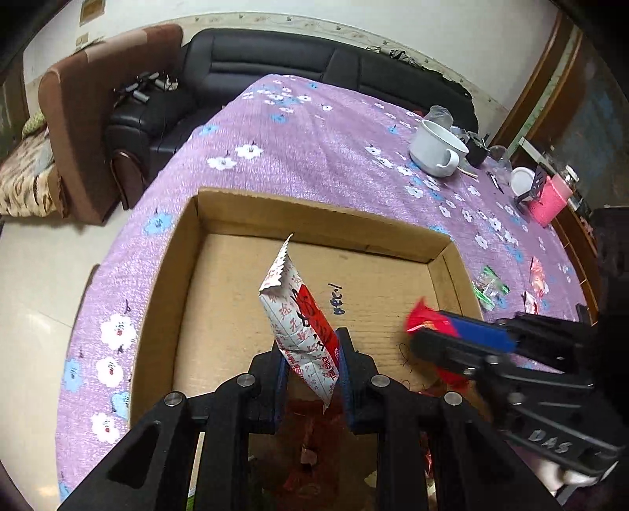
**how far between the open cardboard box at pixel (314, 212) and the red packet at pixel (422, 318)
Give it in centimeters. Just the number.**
9.5

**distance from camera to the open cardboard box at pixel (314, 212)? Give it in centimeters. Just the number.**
15.7

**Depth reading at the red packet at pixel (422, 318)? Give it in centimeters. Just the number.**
12.6

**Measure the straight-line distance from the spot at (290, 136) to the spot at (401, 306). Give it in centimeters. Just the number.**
23.0

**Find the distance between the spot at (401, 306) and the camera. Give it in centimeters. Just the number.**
17.2

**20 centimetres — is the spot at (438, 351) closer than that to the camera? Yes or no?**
yes

